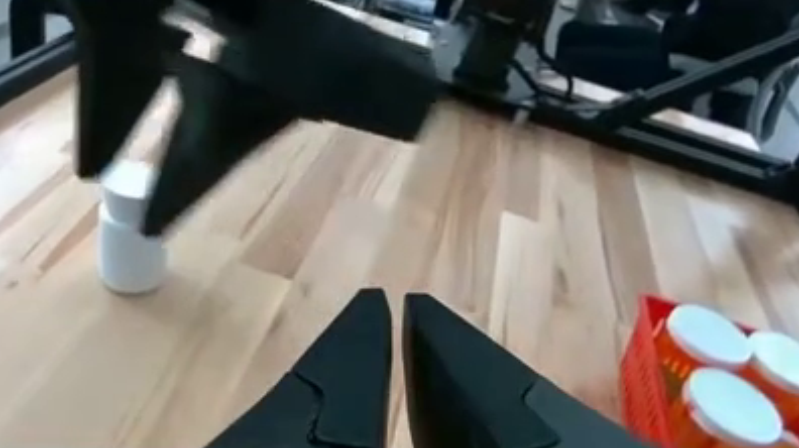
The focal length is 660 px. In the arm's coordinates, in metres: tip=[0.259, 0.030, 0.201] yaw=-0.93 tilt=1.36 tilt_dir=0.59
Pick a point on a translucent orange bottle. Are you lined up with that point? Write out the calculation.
Translucent orange bottle: pixel (727, 422)
Where the gripper would land if it went straight down: below the image
Gap right in the image ≈ 0.211 m
Gap up in the image ≈ 0.129 m
Image right, in the arm's axes = (cos(yaw), sin(yaw)) = (cos(-0.93), sin(-0.93)) = (0.598, -0.802)
Image up, in the arm's axes = (-sin(yaw), cos(yaw)) = (0.802, 0.598)
Move = gap right × image right + gap up × image up = 0.211 × (0.598, -0.802) + 0.129 × (0.802, 0.598) = (0.230, -0.092) m
New position = tip + move = (0.259, 0.030) + (0.230, -0.092) = (0.489, -0.062) m
Length of the move = √(0.230² + (-0.092)²) = 0.248 m
Lined up (within 0.02 m)? 0.248 ≥ 0.02, so no
